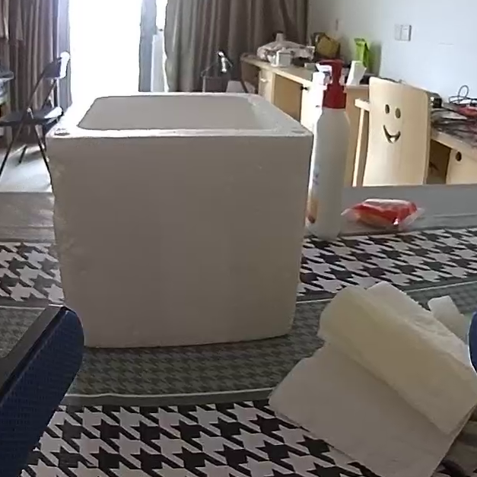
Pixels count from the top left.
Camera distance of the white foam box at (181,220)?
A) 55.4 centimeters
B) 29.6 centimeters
B)
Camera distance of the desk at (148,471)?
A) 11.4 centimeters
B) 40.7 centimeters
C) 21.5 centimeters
C)
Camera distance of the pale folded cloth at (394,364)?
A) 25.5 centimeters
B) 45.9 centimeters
A)
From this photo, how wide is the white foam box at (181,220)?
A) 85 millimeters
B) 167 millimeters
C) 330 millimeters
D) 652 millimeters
B)
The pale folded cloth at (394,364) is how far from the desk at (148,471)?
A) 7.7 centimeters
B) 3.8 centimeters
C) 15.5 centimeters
C)
